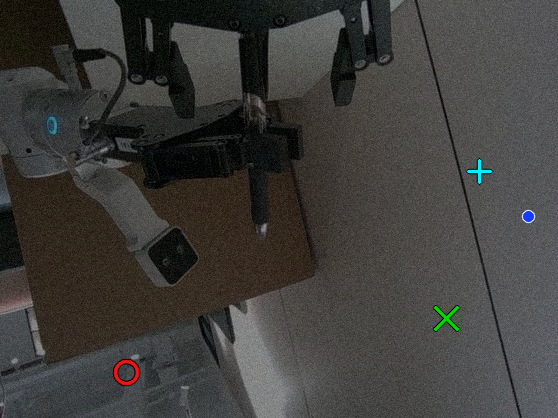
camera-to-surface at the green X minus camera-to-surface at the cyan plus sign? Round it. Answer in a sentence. My estimate is 4 inches.
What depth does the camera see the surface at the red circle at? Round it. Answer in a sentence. It's roughly 154 inches from the lens.
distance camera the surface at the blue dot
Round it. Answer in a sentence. Its depth is about 17 inches.
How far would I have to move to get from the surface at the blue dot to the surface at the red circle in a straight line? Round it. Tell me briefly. 174 inches
